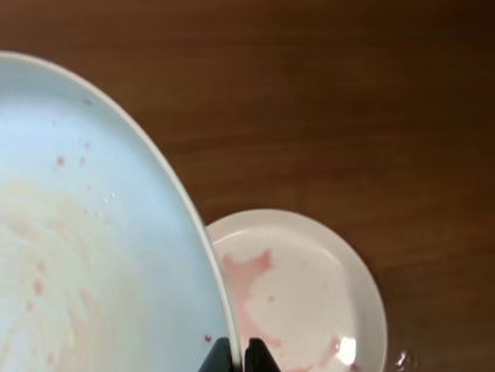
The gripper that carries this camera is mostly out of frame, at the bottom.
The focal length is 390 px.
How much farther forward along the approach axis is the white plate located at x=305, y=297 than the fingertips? 195 mm.
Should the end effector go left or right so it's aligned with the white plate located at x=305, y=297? Right.
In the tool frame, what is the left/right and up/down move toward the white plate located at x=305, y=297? 54 mm to the right, 128 mm down.
